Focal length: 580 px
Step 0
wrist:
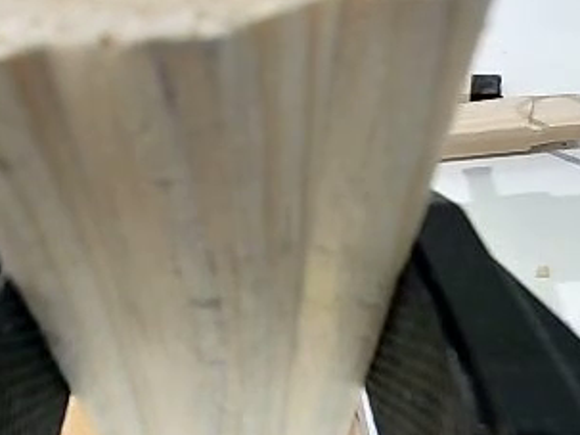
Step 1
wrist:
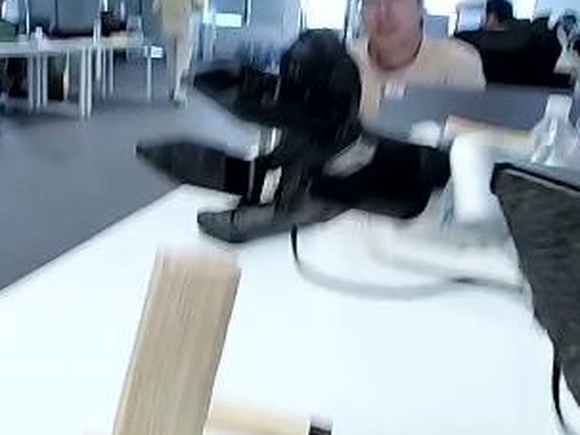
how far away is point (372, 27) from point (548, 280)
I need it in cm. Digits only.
129.2
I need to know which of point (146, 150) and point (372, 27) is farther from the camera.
point (372, 27)
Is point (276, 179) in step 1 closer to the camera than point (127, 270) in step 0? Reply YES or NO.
NO.
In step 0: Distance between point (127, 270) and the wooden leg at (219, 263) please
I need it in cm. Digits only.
1.0
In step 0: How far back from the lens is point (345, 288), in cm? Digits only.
6.8
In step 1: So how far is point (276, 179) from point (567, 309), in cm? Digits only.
27.2
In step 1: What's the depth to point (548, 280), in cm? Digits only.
8.4
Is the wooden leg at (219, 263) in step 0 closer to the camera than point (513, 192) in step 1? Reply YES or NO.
YES.
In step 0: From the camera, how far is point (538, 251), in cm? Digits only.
30.7
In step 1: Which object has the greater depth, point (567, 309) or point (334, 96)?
point (334, 96)
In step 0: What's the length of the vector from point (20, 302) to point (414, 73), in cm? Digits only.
4.9
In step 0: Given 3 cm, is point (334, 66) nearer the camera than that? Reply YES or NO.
NO.
